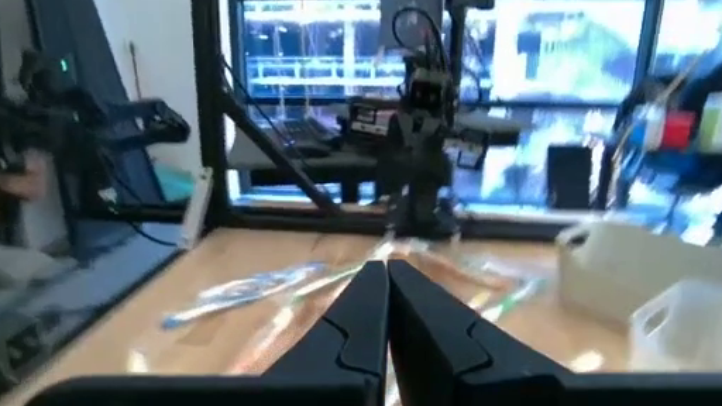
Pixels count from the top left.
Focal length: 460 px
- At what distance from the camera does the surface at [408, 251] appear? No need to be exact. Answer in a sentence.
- The camera depth at the surface at [408, 251] is 28 inches.
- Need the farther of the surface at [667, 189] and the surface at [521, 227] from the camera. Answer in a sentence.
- Between the surface at [667, 189] and the surface at [521, 227], the greater distance from the camera belongs to the surface at [667, 189].
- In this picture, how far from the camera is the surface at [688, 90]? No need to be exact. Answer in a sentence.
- The camera is separated from the surface at [688, 90] by 90 inches.
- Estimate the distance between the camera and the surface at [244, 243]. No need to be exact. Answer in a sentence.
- Along the camera's viewing axis, the surface at [244, 243] is 29 inches out.
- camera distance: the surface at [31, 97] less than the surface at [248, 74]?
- yes
